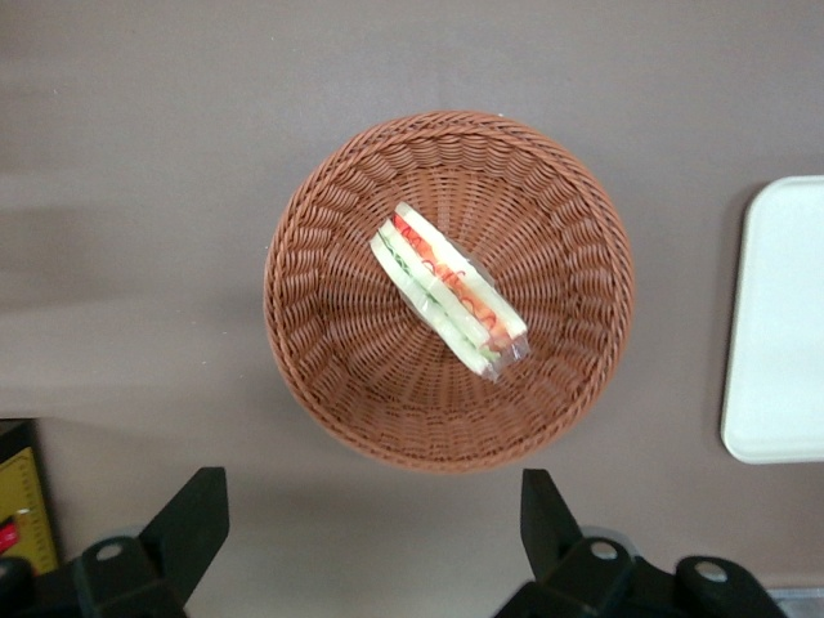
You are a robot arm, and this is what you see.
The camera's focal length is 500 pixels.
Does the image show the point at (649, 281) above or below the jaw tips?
above
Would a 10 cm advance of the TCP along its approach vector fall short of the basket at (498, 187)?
yes
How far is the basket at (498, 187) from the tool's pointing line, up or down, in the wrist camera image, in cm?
up 11.5 cm
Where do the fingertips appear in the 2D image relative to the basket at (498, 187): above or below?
below
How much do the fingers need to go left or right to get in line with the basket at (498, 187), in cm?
right 8.2 cm
